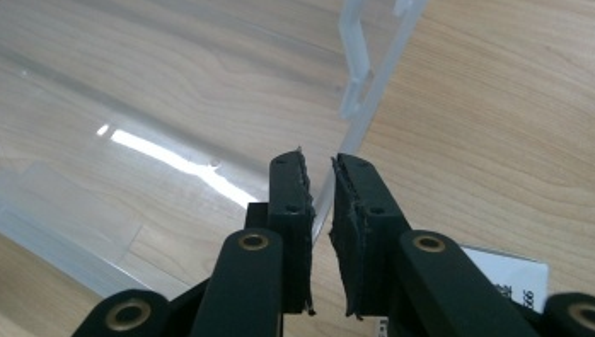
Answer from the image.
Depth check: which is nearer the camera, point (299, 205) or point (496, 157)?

point (299, 205)

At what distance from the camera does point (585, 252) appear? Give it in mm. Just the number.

200

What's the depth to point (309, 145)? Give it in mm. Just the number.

228

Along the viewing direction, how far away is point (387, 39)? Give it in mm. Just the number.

257

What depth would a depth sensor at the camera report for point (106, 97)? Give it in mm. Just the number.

246

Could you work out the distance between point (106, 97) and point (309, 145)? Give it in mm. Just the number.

142

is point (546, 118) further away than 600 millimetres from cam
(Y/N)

N

